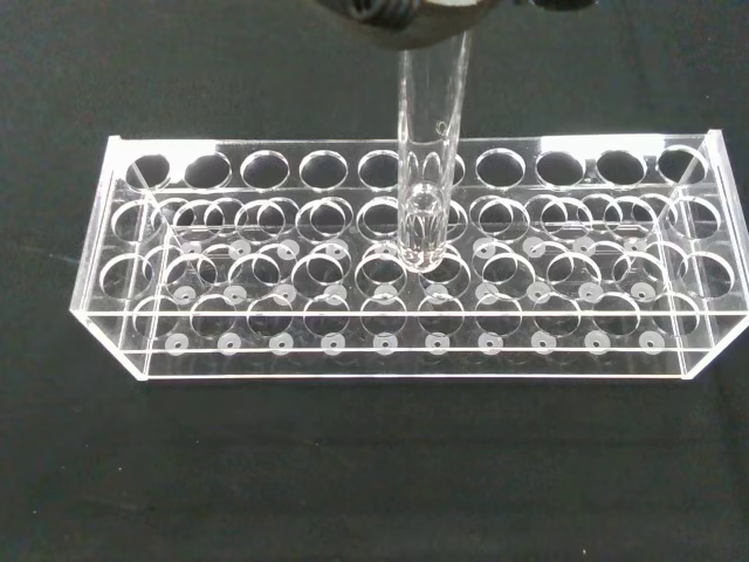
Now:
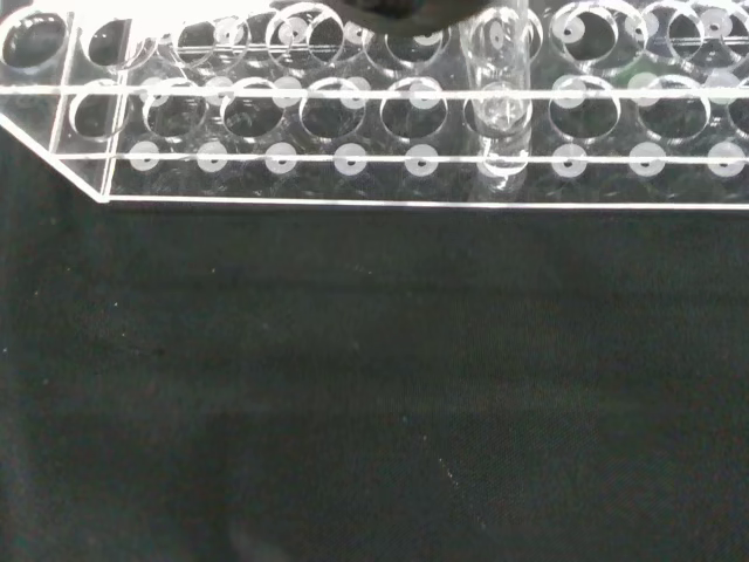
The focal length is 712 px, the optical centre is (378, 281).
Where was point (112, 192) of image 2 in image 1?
[150, 372]
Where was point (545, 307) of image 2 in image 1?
[477, 453]
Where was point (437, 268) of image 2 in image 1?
[397, 425]
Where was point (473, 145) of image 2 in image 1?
[420, 332]
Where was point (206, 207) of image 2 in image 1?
[223, 381]
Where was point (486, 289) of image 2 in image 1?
[434, 440]
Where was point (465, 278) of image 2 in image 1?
[418, 431]
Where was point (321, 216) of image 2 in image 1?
[310, 386]
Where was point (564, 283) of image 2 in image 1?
[490, 434]
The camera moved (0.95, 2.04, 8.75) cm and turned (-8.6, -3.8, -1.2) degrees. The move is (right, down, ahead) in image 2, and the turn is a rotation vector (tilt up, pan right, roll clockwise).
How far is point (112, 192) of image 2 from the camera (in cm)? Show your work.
Same point in image 1: (150, 372)
Lens distortion: small
With the camera's turn undone = (150, 372) rotated by (8.6, 3.8, 1.2) degrees = (202, 260)
Parallax in x = 202 - 112 = 90 px
Pixels from centre = 202 - 378 = -176 px
Depth = (focal length · move right - pixels from centre · move ahead) / parallax = (712 · 0.95 - (-176) · 8.75) / 90 = (676.4 - (-1540)) / 90 = 2216.4 / 90 = 24.6 cm
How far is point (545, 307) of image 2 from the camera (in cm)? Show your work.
Same point in image 1: (477, 453)
Lens distortion: small
With the camera's turn undone = (477, 453) rotated by (8.6, 3.8, 1.2) degrees = (520, 347)
Parallax in y = 347 - 307 = 40 px
Pixels from centre = 347 - 281 = 66 px
Depth = (focal length · move down - pixels from centre · move ahead) / parallax = (712 · 2.04 - 66 · 8.75) / 40 = (1452.48 - 577.5) / 40 = 874.98 / 40 = 21.9 cm
